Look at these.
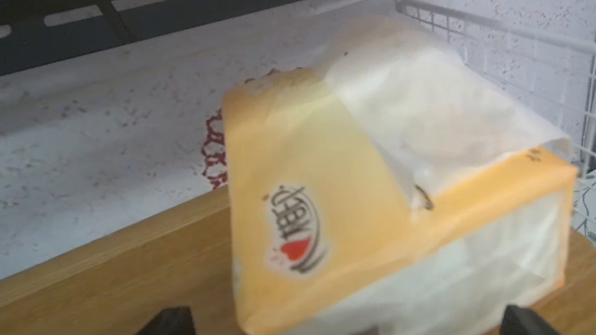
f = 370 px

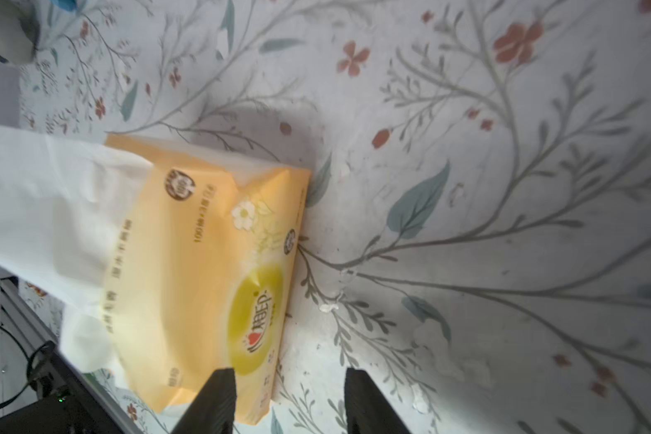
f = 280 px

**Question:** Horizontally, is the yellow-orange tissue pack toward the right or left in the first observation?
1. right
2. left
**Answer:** 1

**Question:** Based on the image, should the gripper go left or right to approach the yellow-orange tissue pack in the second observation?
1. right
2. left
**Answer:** 2

